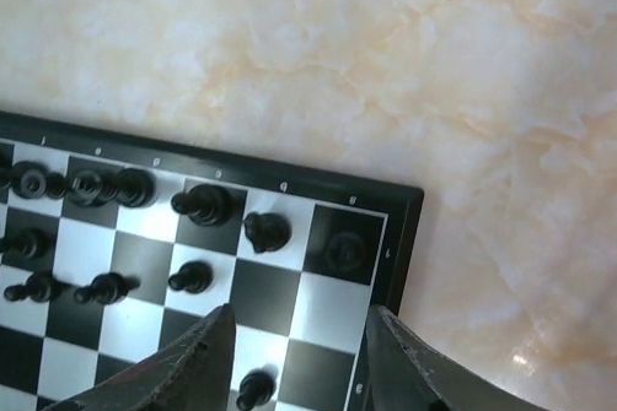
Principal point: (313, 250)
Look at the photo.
How is the black pawn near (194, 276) positioned relative to the camera? Give its x, y, z in millimeters, where the axes are x right, y down, z forward. -> (-54, 12, 219)
